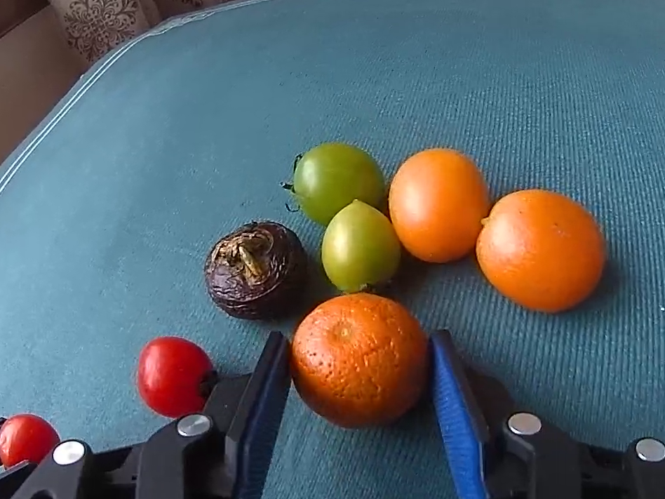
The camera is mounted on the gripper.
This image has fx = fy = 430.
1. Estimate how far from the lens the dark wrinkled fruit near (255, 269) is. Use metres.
around 0.146m
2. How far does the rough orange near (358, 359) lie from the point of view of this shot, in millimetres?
around 107mm
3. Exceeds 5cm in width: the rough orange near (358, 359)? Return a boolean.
false
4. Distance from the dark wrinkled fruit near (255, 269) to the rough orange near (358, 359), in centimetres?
around 5.6cm
